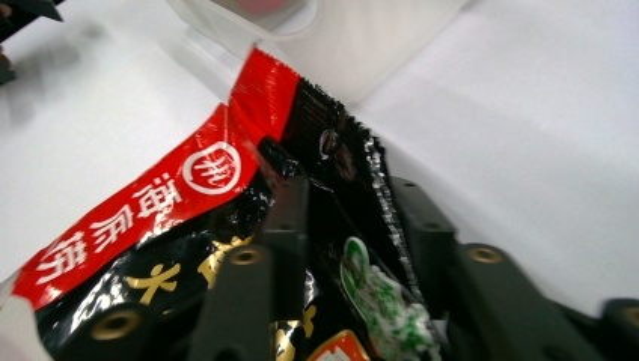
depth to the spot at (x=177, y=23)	11.6 in
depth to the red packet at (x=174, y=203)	5.1 in
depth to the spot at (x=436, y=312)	2.7 in
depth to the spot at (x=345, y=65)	5.5 in
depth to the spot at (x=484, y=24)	6.6 in
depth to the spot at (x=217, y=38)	8.9 in
